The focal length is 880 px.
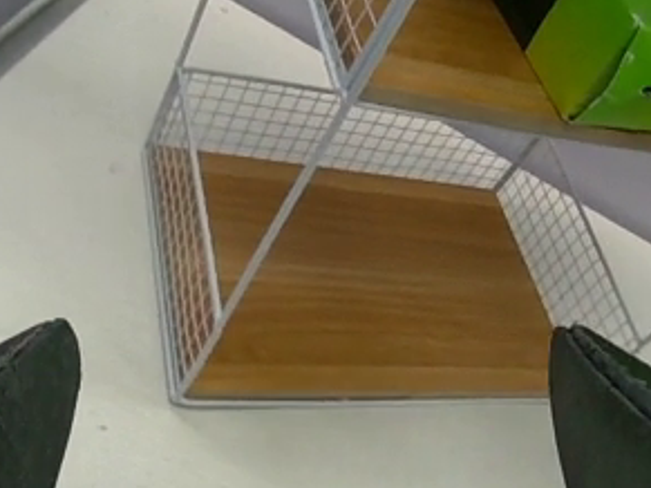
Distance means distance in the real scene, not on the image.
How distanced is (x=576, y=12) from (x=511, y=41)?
0.039 m

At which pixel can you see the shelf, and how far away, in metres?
(352,287), 0.594 metres

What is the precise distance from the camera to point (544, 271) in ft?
2.324

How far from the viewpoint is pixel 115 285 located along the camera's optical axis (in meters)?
0.534

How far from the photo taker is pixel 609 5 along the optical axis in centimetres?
35.0

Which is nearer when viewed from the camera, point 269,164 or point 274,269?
point 274,269

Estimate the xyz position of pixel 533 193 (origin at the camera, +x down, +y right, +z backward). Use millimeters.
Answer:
(-44, 183, -768)

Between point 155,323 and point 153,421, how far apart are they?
0.065m

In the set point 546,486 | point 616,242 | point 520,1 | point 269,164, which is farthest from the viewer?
point 616,242

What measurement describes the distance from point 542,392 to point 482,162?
0.763 feet

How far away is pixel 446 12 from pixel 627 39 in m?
0.086

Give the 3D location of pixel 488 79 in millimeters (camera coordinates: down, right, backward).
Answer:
(-70, 69, -370)

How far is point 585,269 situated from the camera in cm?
72.9

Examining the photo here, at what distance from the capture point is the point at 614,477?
0.114 meters

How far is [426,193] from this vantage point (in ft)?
2.259

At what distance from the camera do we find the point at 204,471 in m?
0.483

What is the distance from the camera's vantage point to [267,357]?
530 mm

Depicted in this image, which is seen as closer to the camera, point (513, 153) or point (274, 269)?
point (274, 269)
